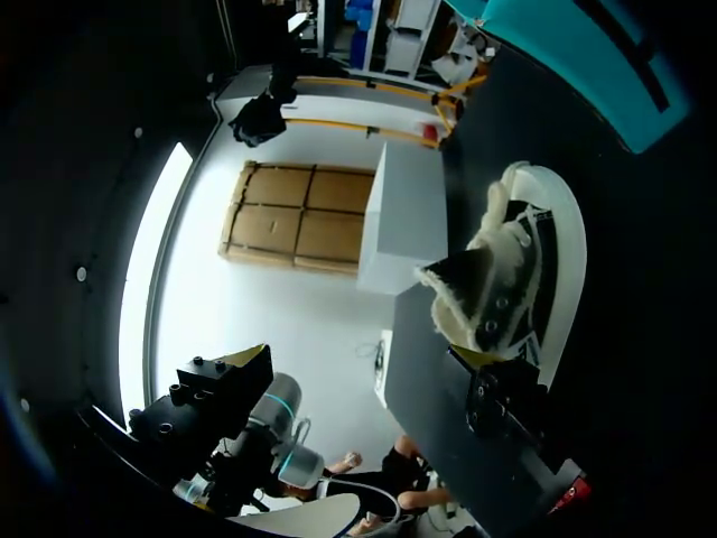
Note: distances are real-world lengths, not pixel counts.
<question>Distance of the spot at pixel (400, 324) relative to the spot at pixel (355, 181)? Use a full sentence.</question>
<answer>The vector from the spot at pixel (355, 181) to the spot at pixel (400, 324) has a length of 1276 mm.</answer>
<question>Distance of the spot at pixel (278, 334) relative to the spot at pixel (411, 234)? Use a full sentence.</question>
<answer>The vector from the spot at pixel (411, 234) to the spot at pixel (278, 334) has a length of 1350 mm.</answer>
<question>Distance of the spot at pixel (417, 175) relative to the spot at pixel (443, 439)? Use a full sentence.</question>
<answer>The vector from the spot at pixel (443, 439) to the spot at pixel (417, 175) has a length of 514 mm.</answer>
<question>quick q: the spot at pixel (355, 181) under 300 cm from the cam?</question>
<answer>yes</answer>
